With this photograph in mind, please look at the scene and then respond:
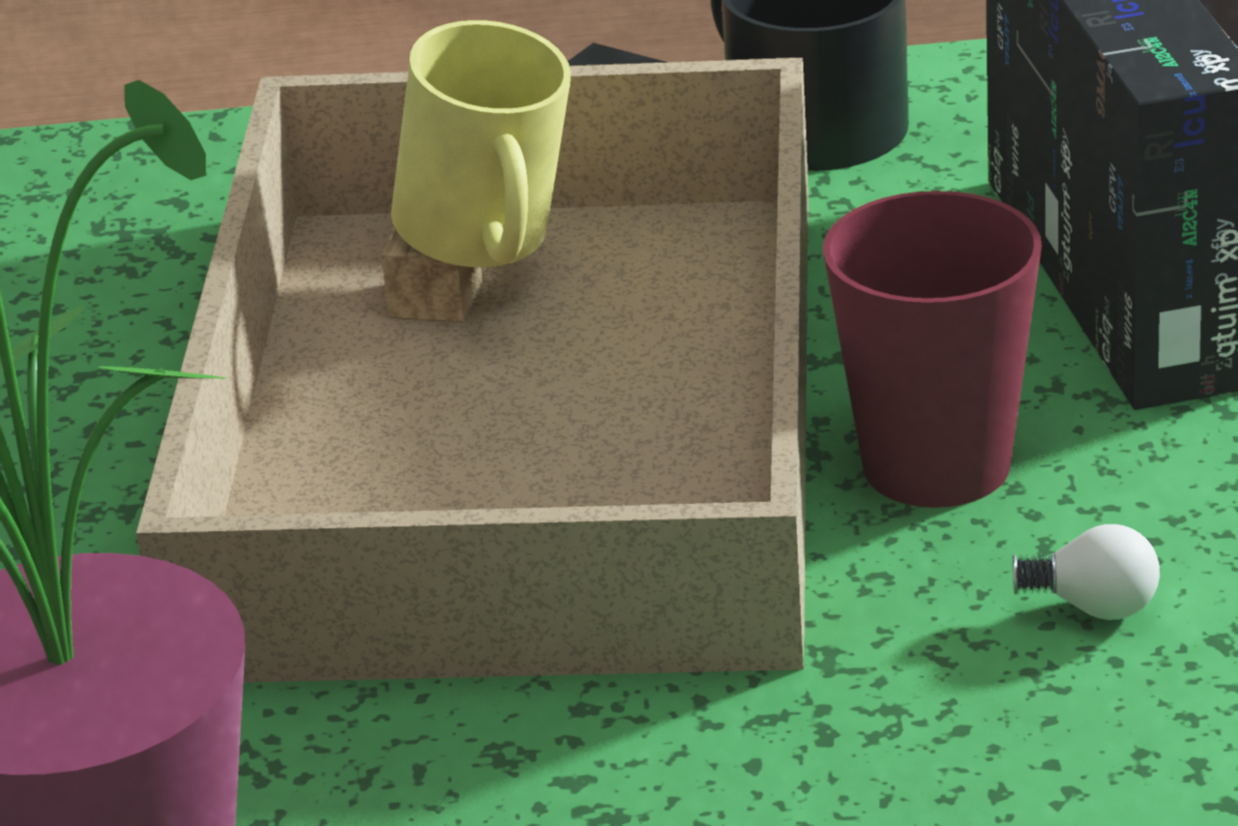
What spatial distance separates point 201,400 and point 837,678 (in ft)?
0.964

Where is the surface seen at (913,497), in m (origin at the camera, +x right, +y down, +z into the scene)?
(0.125, 0.036, 1.553)

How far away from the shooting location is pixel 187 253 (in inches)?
69.86

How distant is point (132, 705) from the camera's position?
1.281 meters

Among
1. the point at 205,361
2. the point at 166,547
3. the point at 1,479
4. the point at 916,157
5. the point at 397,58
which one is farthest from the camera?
the point at 397,58

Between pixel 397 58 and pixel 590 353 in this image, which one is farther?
pixel 397 58

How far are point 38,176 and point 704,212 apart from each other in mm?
344

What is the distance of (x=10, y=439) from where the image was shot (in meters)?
1.646

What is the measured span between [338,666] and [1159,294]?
15.38 inches

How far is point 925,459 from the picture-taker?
1.538 meters

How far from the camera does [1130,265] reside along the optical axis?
1573mm

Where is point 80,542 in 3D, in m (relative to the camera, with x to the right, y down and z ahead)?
(-0.231, 0.055, 1.575)

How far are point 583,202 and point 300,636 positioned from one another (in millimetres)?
382

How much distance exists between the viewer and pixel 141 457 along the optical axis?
5.336ft

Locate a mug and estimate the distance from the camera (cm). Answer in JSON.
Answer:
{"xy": [477, 154], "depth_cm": 163.5}

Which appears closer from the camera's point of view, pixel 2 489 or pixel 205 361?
pixel 2 489

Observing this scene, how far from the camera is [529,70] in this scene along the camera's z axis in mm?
1682

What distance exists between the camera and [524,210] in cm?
161.5
